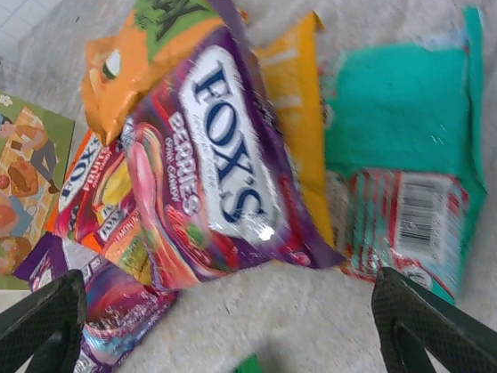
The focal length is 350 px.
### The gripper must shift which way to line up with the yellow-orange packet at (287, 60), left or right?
Going by the photo, right.

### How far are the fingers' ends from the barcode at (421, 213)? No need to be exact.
I'd put it at 10 centimeters.

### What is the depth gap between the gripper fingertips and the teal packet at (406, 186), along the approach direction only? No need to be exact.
Around 6 centimeters to go.

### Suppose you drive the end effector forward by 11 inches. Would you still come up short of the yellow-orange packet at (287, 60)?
No

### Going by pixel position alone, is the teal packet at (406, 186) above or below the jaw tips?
The teal packet at (406, 186) appears above the jaw tips in the 2D image.

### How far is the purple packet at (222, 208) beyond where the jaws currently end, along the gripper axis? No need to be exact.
6 centimeters in the pointing direction.

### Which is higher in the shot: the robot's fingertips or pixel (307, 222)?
Pixel (307, 222) is higher in the shot.

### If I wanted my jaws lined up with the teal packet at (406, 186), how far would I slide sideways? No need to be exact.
8 centimeters to the right or so.

